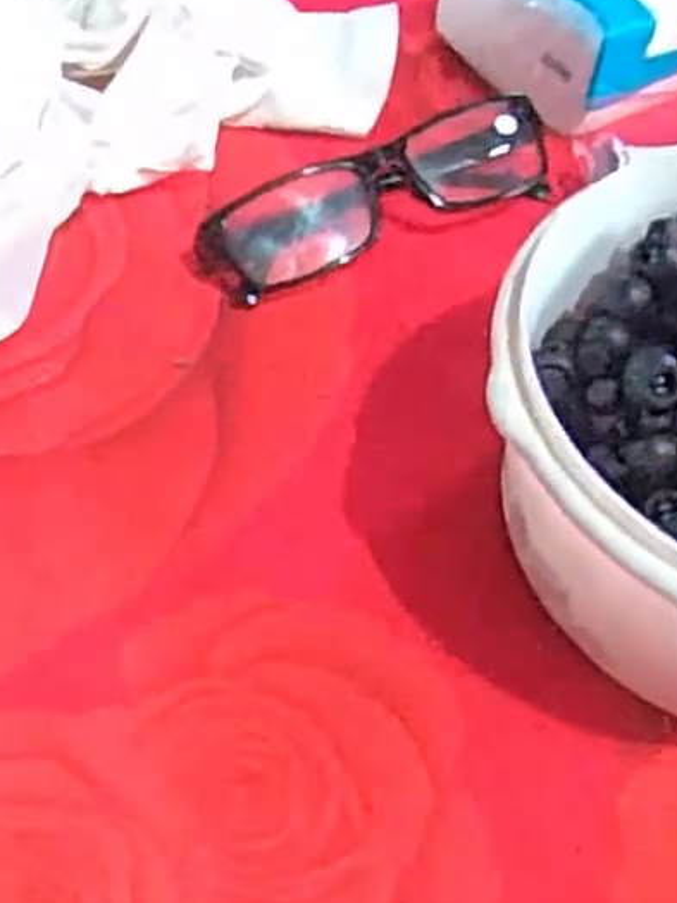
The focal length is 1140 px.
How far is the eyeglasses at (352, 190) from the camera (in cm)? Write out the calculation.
Endpoints: (197, 262), (543, 134)
Real span ≈ 13.2 cm
Span in the image = √((543 - 197)² + (262 - 134)²) = 369 px
Distance = focal length × real span / span in the image = 1140 × 13.2 / 369 = 40.8 cm
